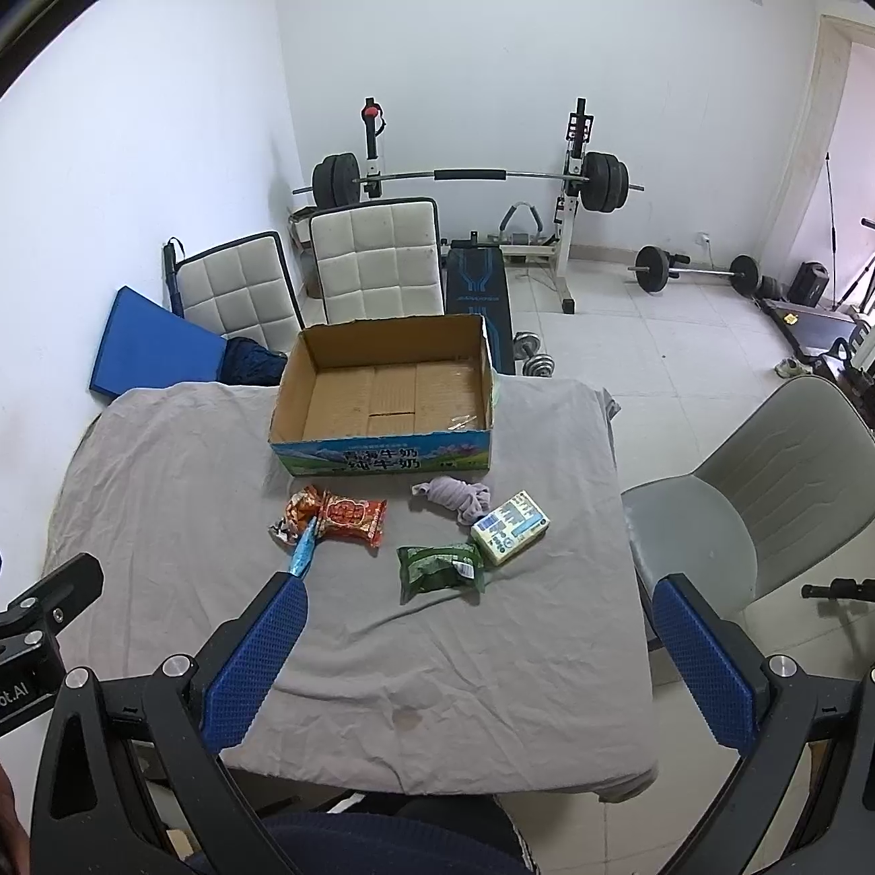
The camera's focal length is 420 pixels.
Q1. Suppose the red snack packet at (x=352, y=519) is to be moved into the pale tissue pack's column of the photo. Is the needed shift toward the left?
A1. no

Q2. Is the claim 'the long blue packet at (x=303, y=556) is not on the right side of the photo' correct?
A2. yes

Q3. Hooking the orange packet at (x=295, y=515) and towing it leftward across the picture would take it which way, away from the centre or toward the centre?
A3. away from the centre

Q4. Which side of the pale tissue pack, left or right in the camera view, faces away from the orange packet at (x=295, y=515)?
A4. right

Q5. Were the long blue packet at (x=303, y=556) and the green packet at (x=439, y=569) swapped, would the camera then see the long blue packet at (x=303, y=556) to the right or left of the green packet at (x=439, y=569)?
A5. right

